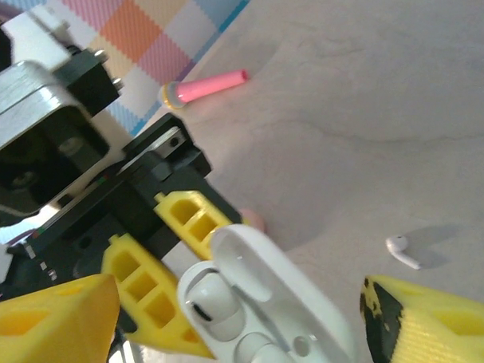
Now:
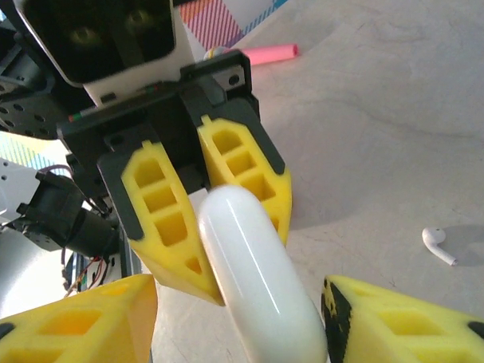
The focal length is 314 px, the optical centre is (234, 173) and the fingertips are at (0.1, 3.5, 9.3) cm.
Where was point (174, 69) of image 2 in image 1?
[116, 153]
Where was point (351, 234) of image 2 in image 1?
[324, 252]
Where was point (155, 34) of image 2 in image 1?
[87, 148]
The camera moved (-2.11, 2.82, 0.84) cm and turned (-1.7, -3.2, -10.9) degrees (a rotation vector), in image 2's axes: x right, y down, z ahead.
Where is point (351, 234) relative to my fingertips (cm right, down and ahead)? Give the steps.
In image 1: (324, 252)
Lens distortion: small
Corrected for the turn = (324, 252) rotated by (1.7, 3.2, 10.9) degrees = (326, 261)
Shift in y = 261 - 234 = 27 px
Pixels from centre = 261 - 173 = 88 px
Depth = (focal length * move down - pixels from centre * move ahead) / shift = (314 * 2.82 - 88 * 0.84) / 27 = (885.48 - 73.92) / 27 = 811.56 / 27 = 30.1 cm
Right of the camera = (x - centre x) * depth / focal length = (351 - 234) * 30.1 / 314 = 11.2 cm
Down from the camera = (y - centre y) * depth / focal length = (234 - 173) * 30.1 / 314 = 5.8 cm
From the fingertips = (right, down, depth) - fingertips = (11.2, 5.8, 30.1) - (0.1, 3.5, 9.3) = (11.1, 2.3, 20.8) cm
Would closing now pinch that exact spot? no
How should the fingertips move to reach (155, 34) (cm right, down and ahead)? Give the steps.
In image 1: (87, 148)
Lens distortion: small
Corrected for the turn = (87, 148) rotated by (1.7, 3.2, 10.9) degrees = (115, 114)
Shift in y = 114 - 34 = 80 px
Pixels from centre = 114 - 173 = -59 px
Depth = (focal length * move down - pixels from centre * move ahead) / shift = (314 * 2.82 - (-59) * 0.84) / 80 = (885.48 - (-49.56)) / 80 = 935.04 / 80 = 11.7 cm
Right of the camera = (x - centre x) * depth / focal length = (155 - 234) * 11.7 / 314 = -2.9 cm
Down from the camera = (y - centre y) * depth / focal length = (34 - 173) * 11.7 / 314 = -5.2 cm
From the fingertips = (right, down, depth) - fingertips = (-2.9, -5.2, 11.7) - (0.1, 3.5, 9.3) = (-3.0, -8.7, 2.4) cm
Would closing now pinch that exact spot? no
